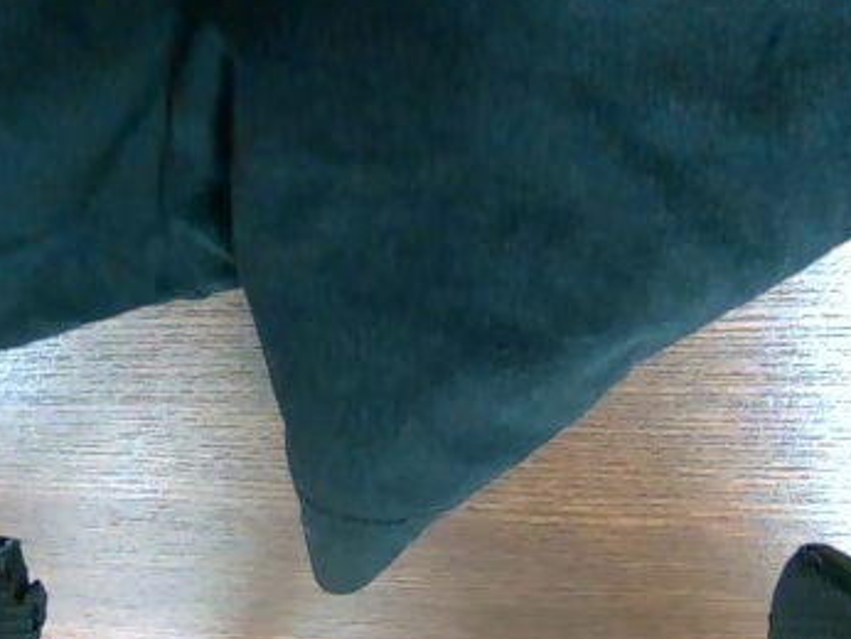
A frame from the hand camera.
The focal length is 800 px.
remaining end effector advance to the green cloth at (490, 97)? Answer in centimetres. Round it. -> 8 centimeters.
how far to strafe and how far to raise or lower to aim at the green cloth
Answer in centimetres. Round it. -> 2 centimeters right / 4 centimeters up.
